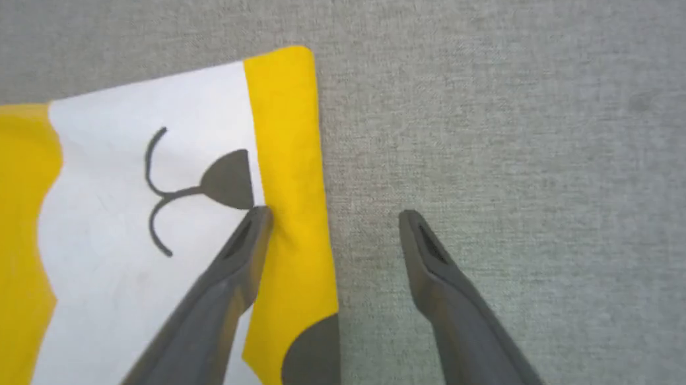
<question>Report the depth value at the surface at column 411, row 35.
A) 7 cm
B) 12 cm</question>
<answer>B) 12 cm</answer>
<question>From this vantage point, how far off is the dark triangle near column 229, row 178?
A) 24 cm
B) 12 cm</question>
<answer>B) 12 cm</answer>
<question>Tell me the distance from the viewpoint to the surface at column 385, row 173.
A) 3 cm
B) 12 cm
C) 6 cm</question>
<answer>B) 12 cm</answer>
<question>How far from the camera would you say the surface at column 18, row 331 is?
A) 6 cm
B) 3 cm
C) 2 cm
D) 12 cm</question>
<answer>D) 12 cm</answer>
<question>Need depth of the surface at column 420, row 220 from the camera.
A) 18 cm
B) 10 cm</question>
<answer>B) 10 cm</answer>
